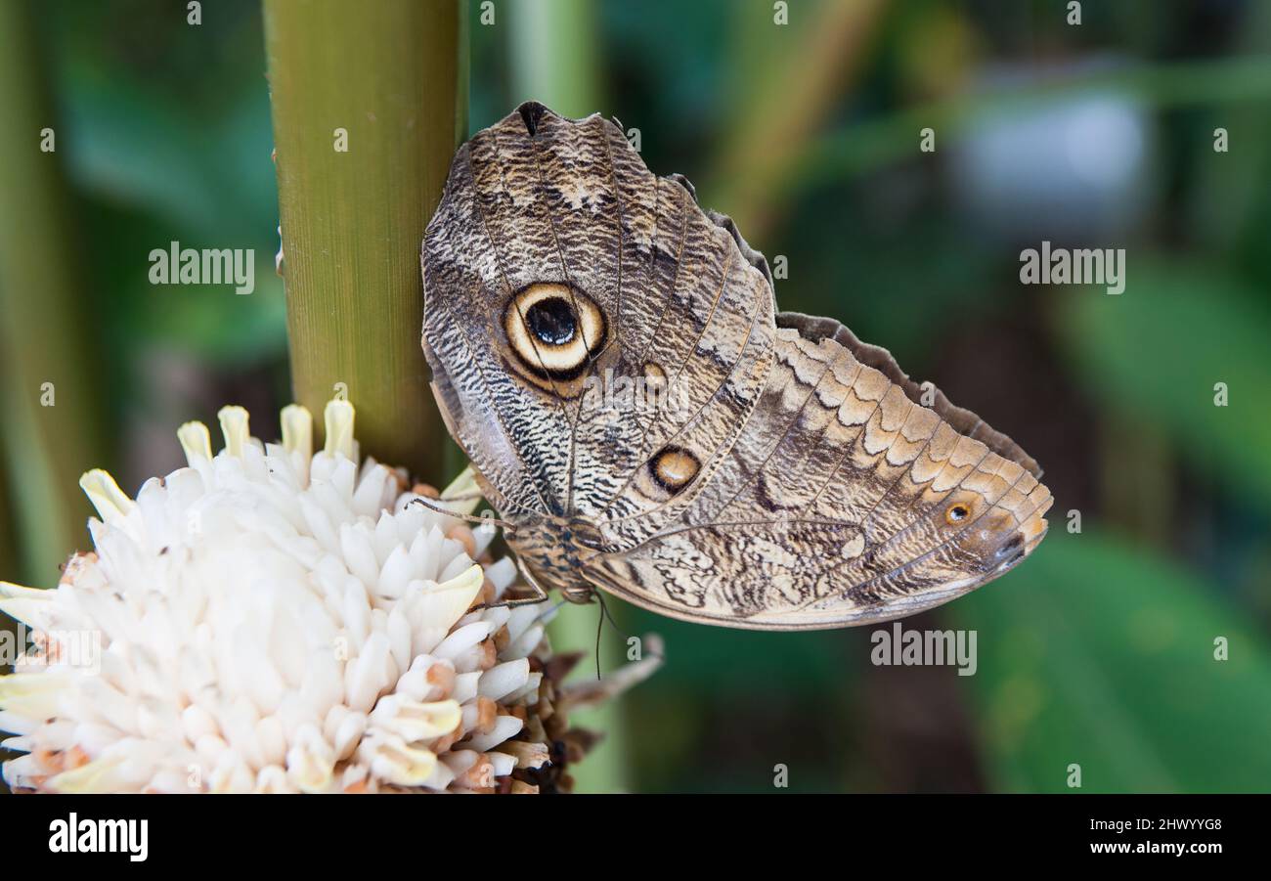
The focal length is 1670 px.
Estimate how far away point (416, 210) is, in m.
0.20
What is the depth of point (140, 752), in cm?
19.9
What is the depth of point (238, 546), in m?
0.20
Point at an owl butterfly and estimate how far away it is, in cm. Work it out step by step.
Pixel: (691, 403)
Opposite edges: (432, 220), (966, 592)
Span in the image = sqrt((966 - 432)^2 + (592 - 220)^2) = 651 px
True span ≈ 9.0 cm
Distance = focal length * true span / span in the image = 1670 * 9.0 / 651 = 23.1 cm
